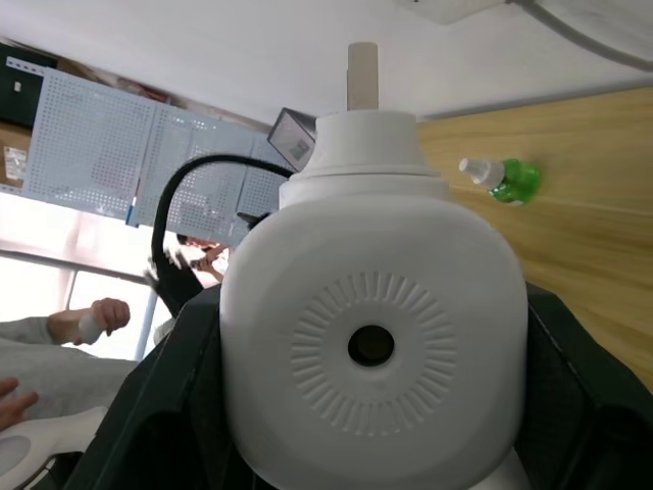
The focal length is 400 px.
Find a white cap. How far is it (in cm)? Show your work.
Pixel: (486, 173)
Edge pixels: (465, 172), (504, 174)
Apparent span = sqrt((504 - 465)^2 + (174 - 172)^2) = 39 px
Actual span: about 3.8 cm
Distance from the camera = focal length * actual span / apparent span = 400 * 3.8 / 39 = 39.0 cm
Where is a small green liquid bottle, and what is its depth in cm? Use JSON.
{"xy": [511, 181], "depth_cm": 40.0}
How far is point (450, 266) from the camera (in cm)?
6.9
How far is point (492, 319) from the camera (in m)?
0.07
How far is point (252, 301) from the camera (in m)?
0.07
